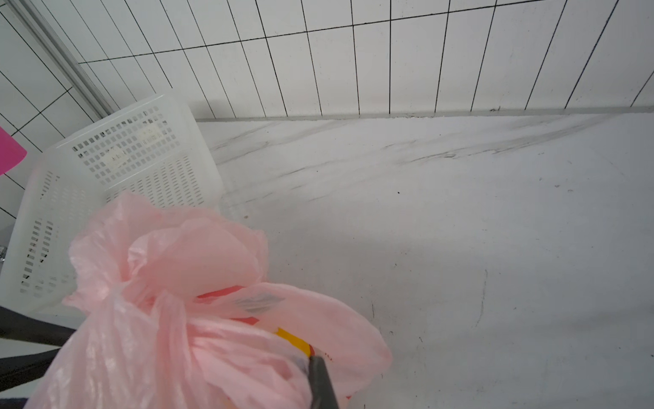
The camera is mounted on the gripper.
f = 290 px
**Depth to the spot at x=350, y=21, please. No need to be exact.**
45cm.

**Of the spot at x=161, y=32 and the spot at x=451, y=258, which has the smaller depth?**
The spot at x=451, y=258.

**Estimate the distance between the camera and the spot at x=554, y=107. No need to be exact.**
46cm.

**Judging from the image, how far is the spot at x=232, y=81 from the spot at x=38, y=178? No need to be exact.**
37cm.

